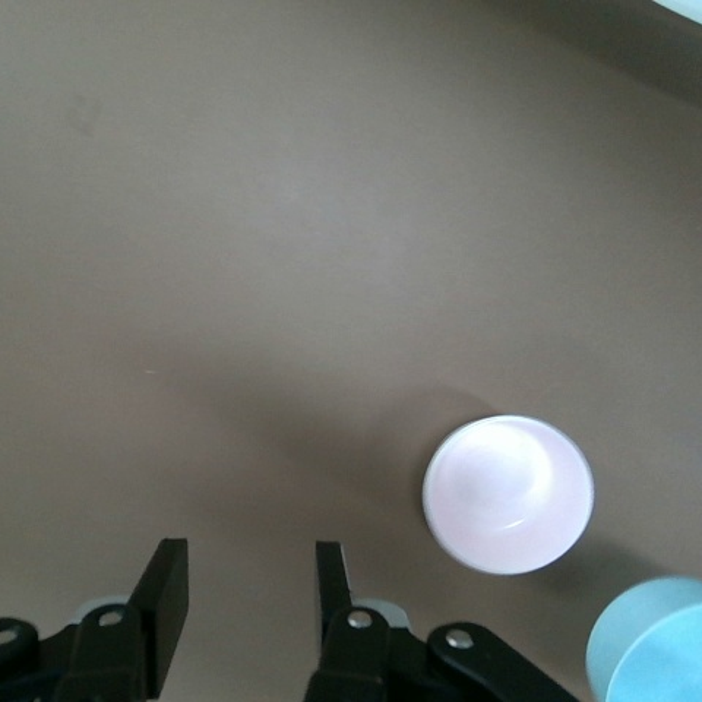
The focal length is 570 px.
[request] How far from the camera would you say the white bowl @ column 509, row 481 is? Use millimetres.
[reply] 454 millimetres
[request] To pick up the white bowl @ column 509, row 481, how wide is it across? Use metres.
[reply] 0.125 metres
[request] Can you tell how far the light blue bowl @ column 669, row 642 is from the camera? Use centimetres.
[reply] 41.4 centimetres
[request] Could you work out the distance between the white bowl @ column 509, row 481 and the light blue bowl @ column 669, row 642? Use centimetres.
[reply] 15.5 centimetres
